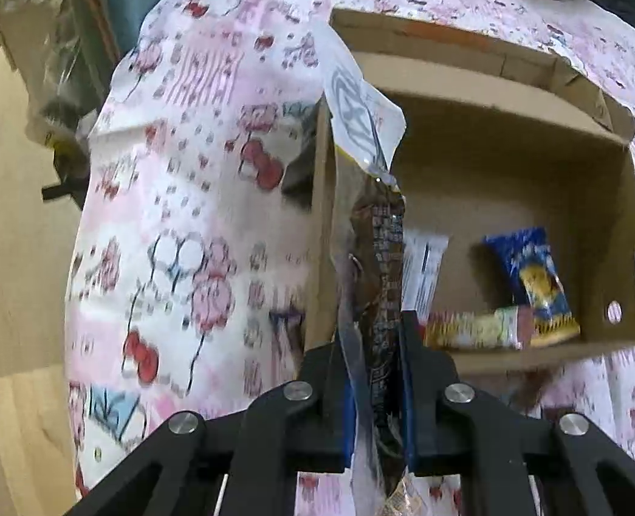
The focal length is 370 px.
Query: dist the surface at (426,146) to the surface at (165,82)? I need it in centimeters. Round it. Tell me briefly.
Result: A string stretched from the surface at (426,146) to the surface at (165,82) would measure 33 cm.
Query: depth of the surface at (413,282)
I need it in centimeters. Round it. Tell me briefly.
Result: The range from the camera to the surface at (413,282) is 30 cm.
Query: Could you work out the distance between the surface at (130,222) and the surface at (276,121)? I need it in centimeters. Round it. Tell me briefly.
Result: Measured in 3D, the distance from the surface at (130,222) to the surface at (276,121) is 18 cm.
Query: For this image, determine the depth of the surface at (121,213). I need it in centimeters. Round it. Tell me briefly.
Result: The surface at (121,213) has a depth from the camera of 33 cm.
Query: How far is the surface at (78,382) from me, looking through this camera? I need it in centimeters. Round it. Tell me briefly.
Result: In this image, the depth of the surface at (78,382) is roughly 27 cm.
